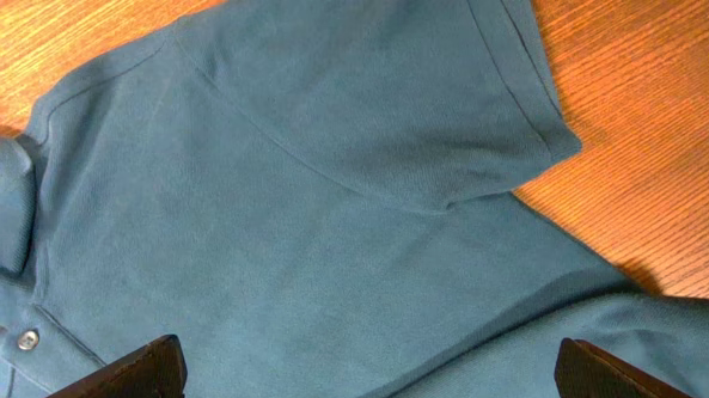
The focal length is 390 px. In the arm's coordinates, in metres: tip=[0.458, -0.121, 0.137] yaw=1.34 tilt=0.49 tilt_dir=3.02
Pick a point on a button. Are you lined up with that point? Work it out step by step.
Button: at (28, 340)
Spot straight below the gripper: (393, 285)
Gap right in the image ~ -0.245 m
Gap up in the image ~ -0.041 m
Image right, in the arm's axes = (cos(yaw), sin(yaw)) = (cos(1.34), sin(1.34)) = (0.229, 0.973)
Image up, in the arm's axes = (-sin(yaw), cos(yaw)) = (-0.973, 0.229)
Move = gap right * image right + gap up * image up = -0.245 * (0.229, 0.973) + (-0.041) * (-0.973, 0.229) = (-0.016, -0.248) m
New position = tip + move = (0.458, -0.121) + (-0.016, -0.248) = (0.442, -0.369) m
Distance to move = sqrt((-0.016)**2 + (-0.248)**2) = 0.249 m
Lined up (within 0.02 m)? 0.249 >= 0.02, so no
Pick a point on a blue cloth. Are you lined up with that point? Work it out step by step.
Blue cloth: at (264, 167)
Spot straight below the gripper: (393, 285)
Gap right in the image ~ -0.083 m
Gap up in the image ~ 0.073 m
Image right, in the arm's axes = (cos(yaw), sin(yaw)) = (cos(1.34), sin(1.34)) = (0.229, 0.973)
Image up, in the arm's axes = (-sin(yaw), cos(yaw)) = (-0.973, 0.229)
Move = gap right * image right + gap up * image up = -0.083 * (0.229, 0.973) + 0.073 * (-0.973, 0.229) = (-0.090, -0.064) m
New position = tip + move = (0.458, -0.121) + (-0.090, -0.064) = (0.368, -0.185) m
Distance to move = sqrt((-0.090)**2 + (-0.064)**2) = 0.110 m
Lined up (within 0.02 m)? 0.110 >= 0.02, so no
